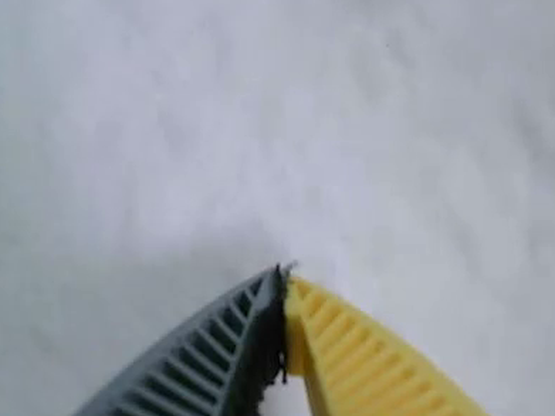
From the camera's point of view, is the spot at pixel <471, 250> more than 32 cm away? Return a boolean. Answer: False
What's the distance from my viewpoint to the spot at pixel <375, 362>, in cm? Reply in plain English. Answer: 10.3 cm, roughly.
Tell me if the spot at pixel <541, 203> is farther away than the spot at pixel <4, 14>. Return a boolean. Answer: False
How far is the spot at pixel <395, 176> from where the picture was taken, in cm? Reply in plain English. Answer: About 14.3 cm from the camera.
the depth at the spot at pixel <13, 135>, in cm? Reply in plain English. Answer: The depth is 16.0 cm.
